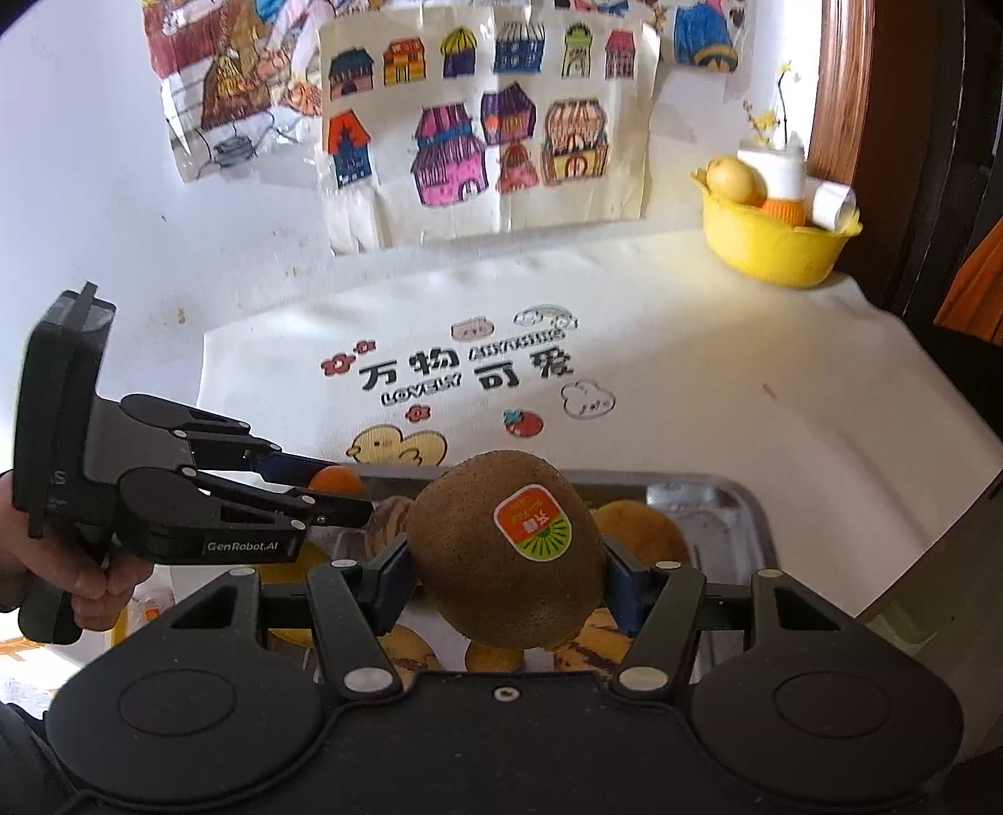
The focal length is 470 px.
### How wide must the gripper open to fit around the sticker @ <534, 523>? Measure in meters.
In reality, the sticker @ <534, 523> is 0.015 m wide.

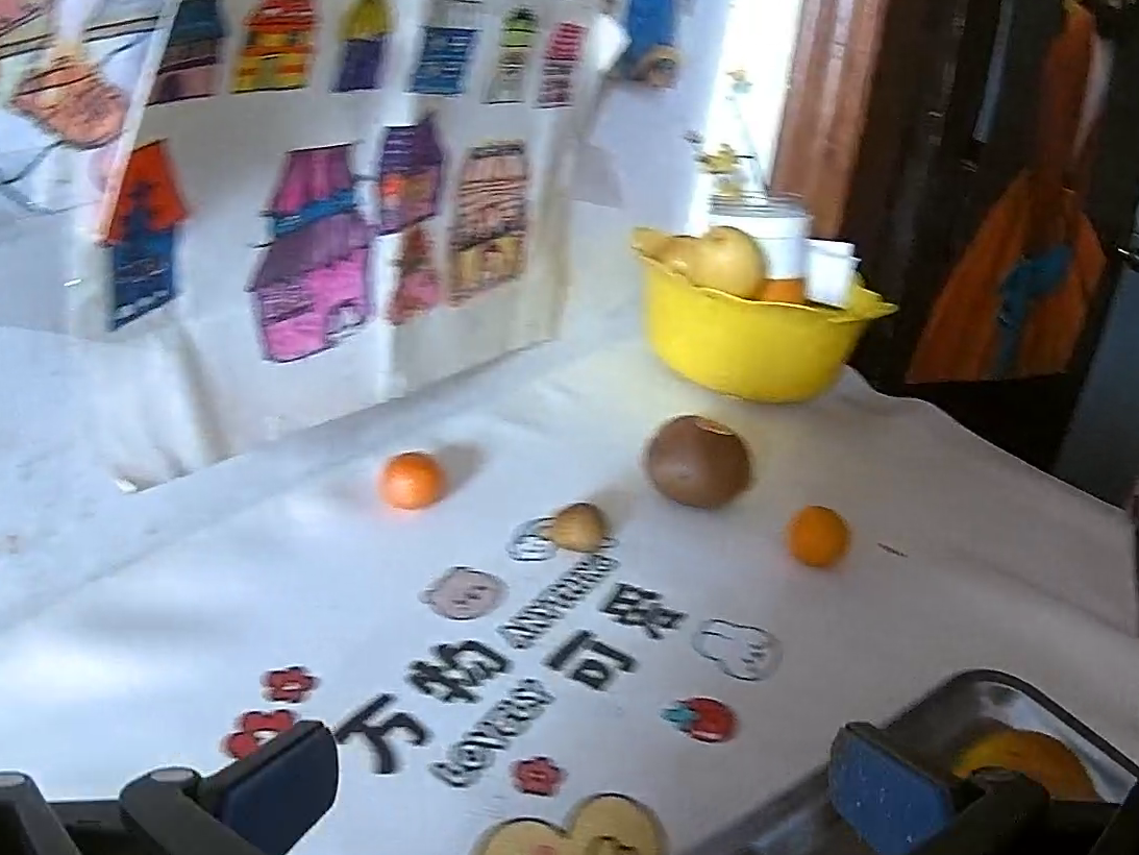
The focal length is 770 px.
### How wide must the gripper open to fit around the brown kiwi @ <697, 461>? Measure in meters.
In reality, the brown kiwi @ <697, 461> is 0.067 m wide.

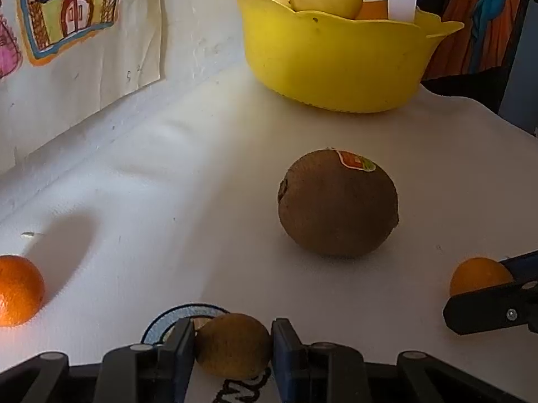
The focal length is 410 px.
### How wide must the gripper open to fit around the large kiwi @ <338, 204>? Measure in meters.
In reality, the large kiwi @ <338, 204> is 0.064 m wide.

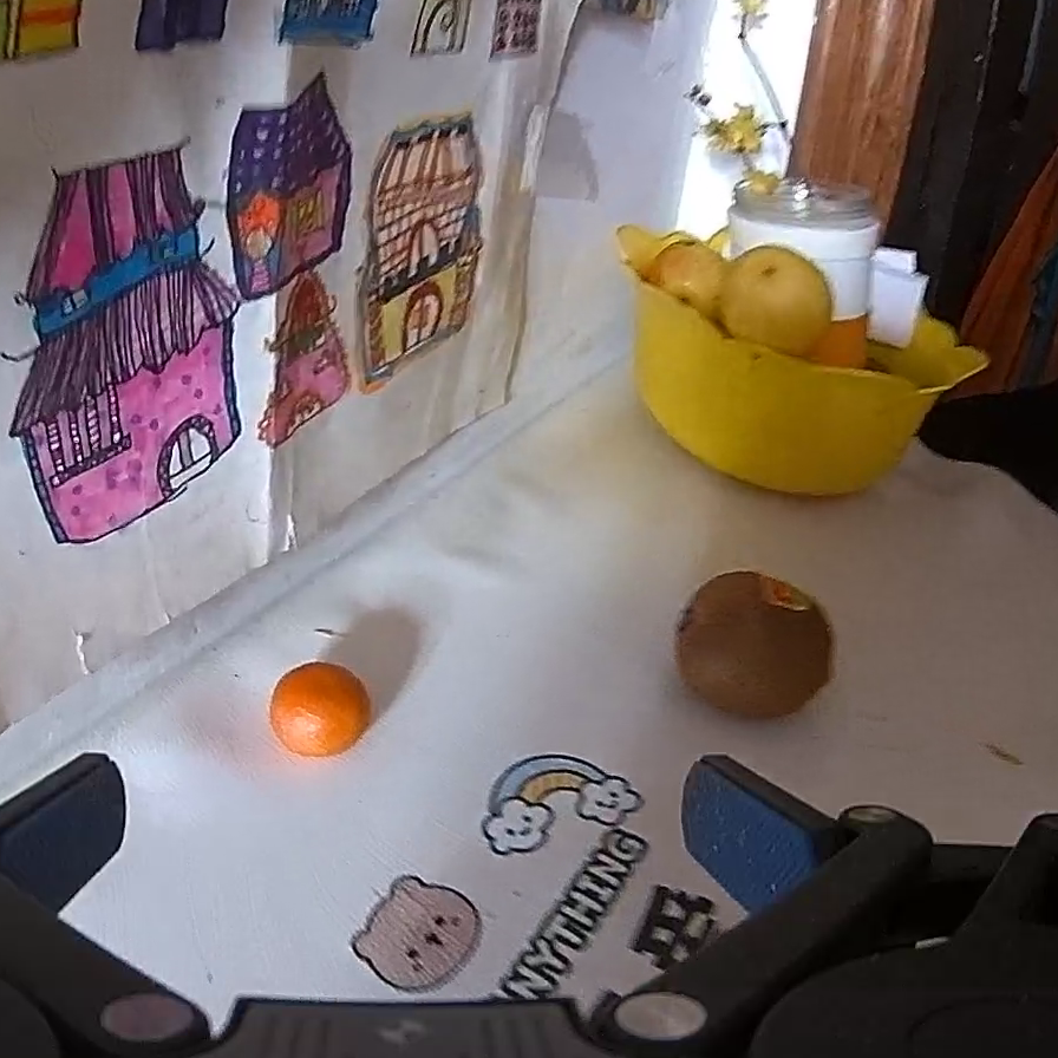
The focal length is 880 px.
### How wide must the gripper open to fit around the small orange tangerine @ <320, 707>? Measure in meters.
In reality, the small orange tangerine @ <320, 707> is 0.035 m wide.

